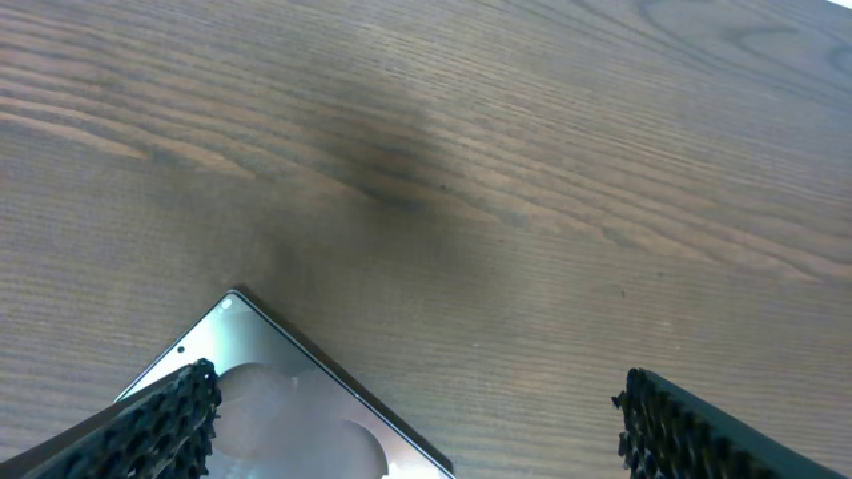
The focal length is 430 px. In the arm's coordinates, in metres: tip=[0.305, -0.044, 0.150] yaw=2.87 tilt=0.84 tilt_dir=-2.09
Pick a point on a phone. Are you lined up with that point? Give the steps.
Phone: at (302, 426)
Where the gripper would land if lowered straight down: (354, 395)
Offset right in the image ≈ -0.025 m
Offset up in the image ≈ -0.016 m
Image right, in the arm's axes = (cos(yaw), sin(yaw)) = (cos(2.87), sin(2.87)) = (-0.963, 0.268)
Image up, in the arm's axes = (-sin(yaw), cos(yaw)) = (-0.268, -0.963)
Move = offset right × image right + offset up × image up = -0.025 × (-0.963, 0.268) + (-0.016) × (-0.268, -0.963) = (0.028, 0.009) m
New position = tip + move = (0.305, -0.044) + (0.028, 0.009) = (0.333, -0.035) m
Distance to move = √(0.028² + 0.009²) = 0.029 m
Lined up (within 0.02 m)? 0.029 ≥ 0.02, so no
